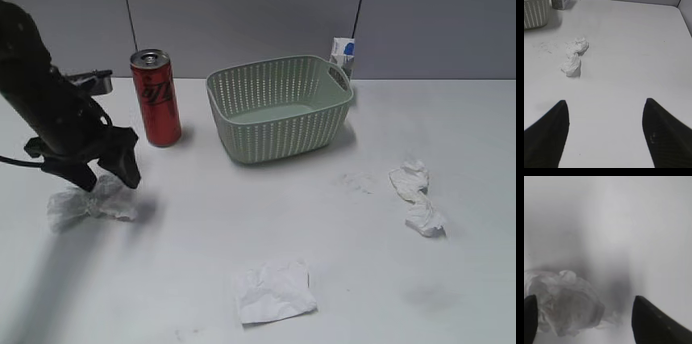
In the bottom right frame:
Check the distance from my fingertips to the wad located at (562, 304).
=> 3.4 cm
